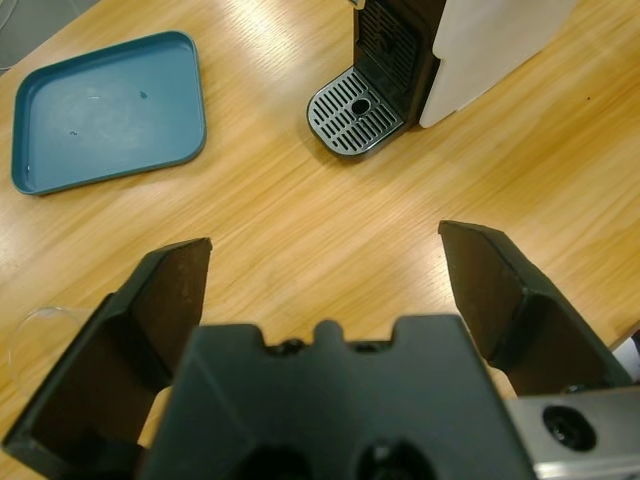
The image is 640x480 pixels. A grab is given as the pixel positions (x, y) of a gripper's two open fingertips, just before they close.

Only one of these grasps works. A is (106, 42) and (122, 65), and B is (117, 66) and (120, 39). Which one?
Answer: B

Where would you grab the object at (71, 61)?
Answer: [[108, 164], [109, 189]]

